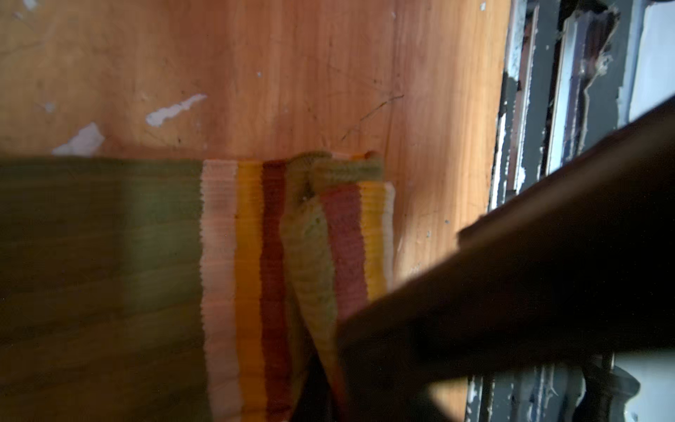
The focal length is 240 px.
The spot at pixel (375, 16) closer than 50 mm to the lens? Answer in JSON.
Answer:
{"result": false}
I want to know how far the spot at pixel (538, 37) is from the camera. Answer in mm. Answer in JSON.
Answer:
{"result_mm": 141}
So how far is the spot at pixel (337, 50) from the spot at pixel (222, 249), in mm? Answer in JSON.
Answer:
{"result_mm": 83}
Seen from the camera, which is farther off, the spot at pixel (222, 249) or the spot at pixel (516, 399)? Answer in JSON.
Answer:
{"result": "spot at pixel (516, 399)"}
